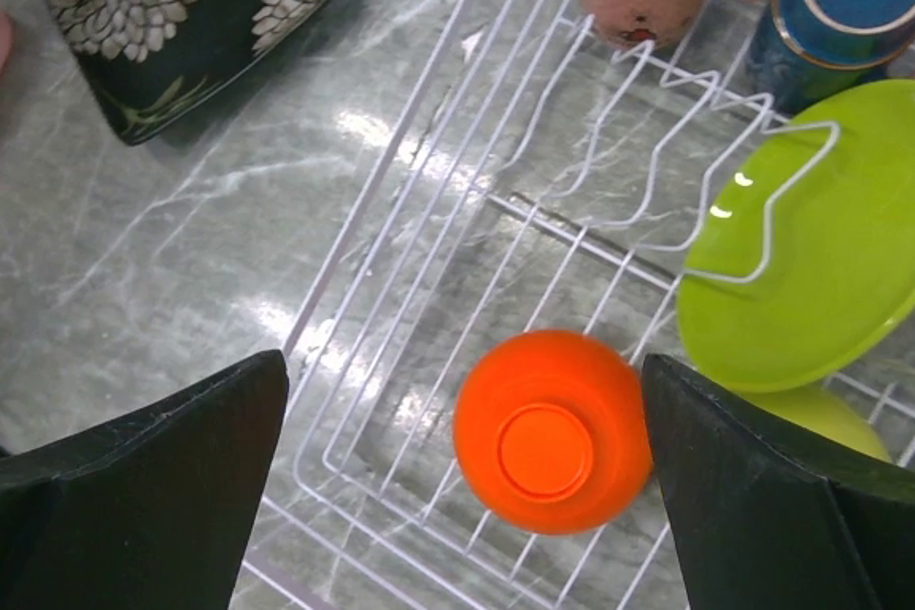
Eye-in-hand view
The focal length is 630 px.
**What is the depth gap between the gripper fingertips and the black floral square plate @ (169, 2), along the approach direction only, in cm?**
~36.4 cm

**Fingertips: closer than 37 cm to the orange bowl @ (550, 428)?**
yep

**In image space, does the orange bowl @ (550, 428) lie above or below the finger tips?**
below

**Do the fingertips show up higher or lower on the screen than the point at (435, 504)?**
higher

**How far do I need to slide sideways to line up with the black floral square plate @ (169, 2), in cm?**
left: 22.5 cm

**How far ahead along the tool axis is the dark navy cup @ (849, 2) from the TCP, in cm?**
~17.6 cm

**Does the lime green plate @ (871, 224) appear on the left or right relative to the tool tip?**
right

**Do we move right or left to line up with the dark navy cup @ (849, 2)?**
right

